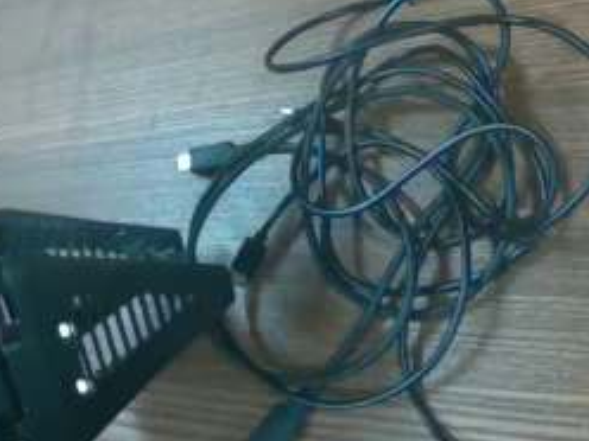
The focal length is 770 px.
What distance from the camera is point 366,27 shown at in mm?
354

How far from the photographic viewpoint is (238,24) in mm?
400

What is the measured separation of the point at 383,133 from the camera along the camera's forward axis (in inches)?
12.80

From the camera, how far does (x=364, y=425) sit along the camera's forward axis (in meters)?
0.300

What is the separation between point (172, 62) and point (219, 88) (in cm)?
4.1

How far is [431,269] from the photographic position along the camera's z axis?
30.3cm

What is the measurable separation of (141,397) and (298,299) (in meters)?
0.093

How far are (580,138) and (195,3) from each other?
0.227 metres

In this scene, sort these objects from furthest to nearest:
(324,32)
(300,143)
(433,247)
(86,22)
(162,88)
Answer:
(86,22), (162,88), (324,32), (300,143), (433,247)

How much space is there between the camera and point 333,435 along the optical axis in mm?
305

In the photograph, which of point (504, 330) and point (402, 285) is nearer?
point (504, 330)

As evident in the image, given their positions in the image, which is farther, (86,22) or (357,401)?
(86,22)

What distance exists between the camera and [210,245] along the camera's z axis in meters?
0.367

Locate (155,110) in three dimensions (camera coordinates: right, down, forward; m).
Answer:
(-0.072, -0.058, 0.414)

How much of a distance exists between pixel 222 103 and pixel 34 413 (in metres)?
0.192

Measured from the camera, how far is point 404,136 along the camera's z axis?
0.328 meters

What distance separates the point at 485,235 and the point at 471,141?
0.041 m

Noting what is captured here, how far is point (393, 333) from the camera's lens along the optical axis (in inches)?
11.64

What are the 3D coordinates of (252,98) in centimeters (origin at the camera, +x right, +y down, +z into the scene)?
(-1.9, -6.0, 38.0)

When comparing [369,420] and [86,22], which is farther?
[86,22]

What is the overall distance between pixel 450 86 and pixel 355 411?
0.460 ft

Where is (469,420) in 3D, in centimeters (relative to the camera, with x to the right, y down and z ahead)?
(6.4, 7.4, 27.8)

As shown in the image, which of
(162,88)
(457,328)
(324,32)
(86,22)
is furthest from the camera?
(86,22)
